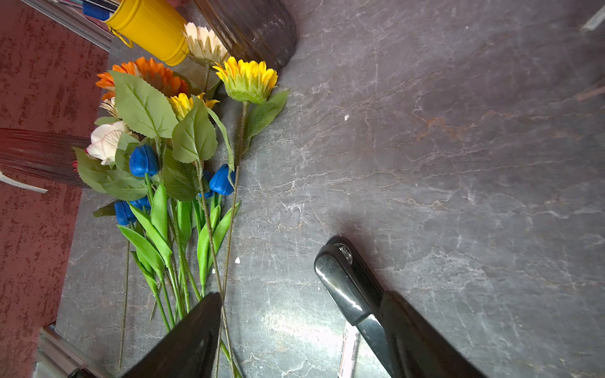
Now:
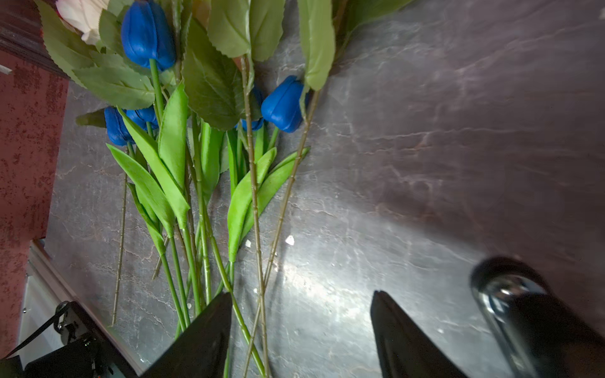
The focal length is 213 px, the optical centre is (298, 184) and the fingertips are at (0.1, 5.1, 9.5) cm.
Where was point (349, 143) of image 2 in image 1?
[260, 194]
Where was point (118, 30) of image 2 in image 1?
[126, 159]
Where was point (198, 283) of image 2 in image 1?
[182, 310]
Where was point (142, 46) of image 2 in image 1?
[140, 168]
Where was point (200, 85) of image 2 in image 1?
[172, 180]
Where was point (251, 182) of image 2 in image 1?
[207, 228]
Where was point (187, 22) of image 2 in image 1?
[163, 150]
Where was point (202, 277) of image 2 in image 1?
[184, 304]
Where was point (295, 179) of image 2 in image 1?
[234, 221]
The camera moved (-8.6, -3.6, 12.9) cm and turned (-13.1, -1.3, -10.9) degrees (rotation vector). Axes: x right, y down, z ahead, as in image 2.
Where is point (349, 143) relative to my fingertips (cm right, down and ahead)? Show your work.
In image 1: (260, 194)
Lens distortion: small
With the camera's turn undone = (260, 194) rotated by (13.1, 1.3, 10.9) degrees = (268, 138)
Shift in x = 268 - 349 = -81 px
Pixels from centre = 268 - 298 = -30 px
Depth = (focal length · move right - pixels from centre · move ahead) / shift = (213 · (-8.6) - (-30) · 12.9) / (-81) = (-1831.8 - (-387)) / (-81) = -1444.8 / (-81) = 17.8 cm
Right of the camera ≈ 4.3 cm
Down from the camera ≈ -3.2 cm
Offset = (right, down, depth) - fingertips = (4.3, -3.2, 17.8) - (0.1, 5.1, 9.5) = (4.2, -8.3, 8.3) cm
Between the fingers? no
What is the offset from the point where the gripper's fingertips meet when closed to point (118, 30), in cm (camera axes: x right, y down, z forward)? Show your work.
In image 1: (126, 159)
Lens distortion: small, but non-square pixels can throw off triangulation
Estimated depth ≈ 18.8 cm
Right of the camera ≈ -16.0 cm
Down from the camera ≈ -12.8 cm
Offset = (right, down, depth) - fingertips = (-16.0, -12.8, 18.8) - (0.1, 5.1, 9.5) = (-16.1, -17.9, 9.3) cm
Between the fingers? no
